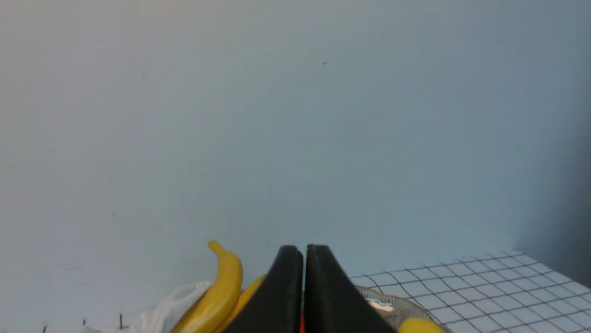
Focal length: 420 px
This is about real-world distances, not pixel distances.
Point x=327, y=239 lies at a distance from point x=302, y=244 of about 42 mm.
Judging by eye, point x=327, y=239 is 662 mm from the camera.
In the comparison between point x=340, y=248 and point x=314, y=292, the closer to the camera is point x=314, y=292.
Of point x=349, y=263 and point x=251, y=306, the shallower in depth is point x=251, y=306.
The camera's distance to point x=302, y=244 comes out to 648 mm.
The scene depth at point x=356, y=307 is 83 mm.
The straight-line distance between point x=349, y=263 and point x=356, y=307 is 629 mm.
